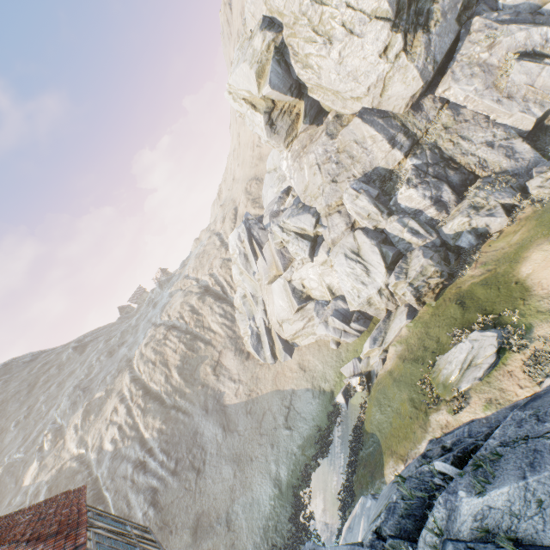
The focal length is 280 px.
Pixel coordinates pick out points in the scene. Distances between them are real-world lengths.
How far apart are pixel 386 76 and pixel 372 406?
2172 cm

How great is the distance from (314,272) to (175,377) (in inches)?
958

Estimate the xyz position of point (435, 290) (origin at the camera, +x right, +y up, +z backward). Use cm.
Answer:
(1000, -99, -1716)

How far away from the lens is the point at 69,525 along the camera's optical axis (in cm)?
676

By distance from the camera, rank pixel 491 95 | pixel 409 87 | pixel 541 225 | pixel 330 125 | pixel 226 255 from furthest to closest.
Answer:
pixel 226 255 → pixel 330 125 → pixel 409 87 → pixel 491 95 → pixel 541 225

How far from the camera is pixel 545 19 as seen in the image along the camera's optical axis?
15.2 m

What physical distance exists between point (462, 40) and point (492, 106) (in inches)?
181

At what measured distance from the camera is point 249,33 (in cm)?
2366

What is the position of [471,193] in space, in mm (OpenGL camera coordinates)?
(12228, 5057, -17125)

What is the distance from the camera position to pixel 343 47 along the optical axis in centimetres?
1883

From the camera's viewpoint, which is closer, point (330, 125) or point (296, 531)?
point (296, 531)

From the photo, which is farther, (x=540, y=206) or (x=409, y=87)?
(x=409, y=87)

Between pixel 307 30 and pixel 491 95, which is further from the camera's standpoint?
pixel 307 30

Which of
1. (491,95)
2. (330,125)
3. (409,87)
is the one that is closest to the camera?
(491,95)

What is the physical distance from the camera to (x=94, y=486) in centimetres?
3180

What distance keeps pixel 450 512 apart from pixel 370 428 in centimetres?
1472

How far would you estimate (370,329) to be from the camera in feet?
70.3

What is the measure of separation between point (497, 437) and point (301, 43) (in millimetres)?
25928

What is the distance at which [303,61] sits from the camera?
21.4m

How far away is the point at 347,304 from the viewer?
23.1 m

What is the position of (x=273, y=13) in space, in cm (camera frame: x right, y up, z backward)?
(-10, 2007, -2109)

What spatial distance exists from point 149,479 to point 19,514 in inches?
884

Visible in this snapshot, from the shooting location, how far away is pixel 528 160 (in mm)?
16422
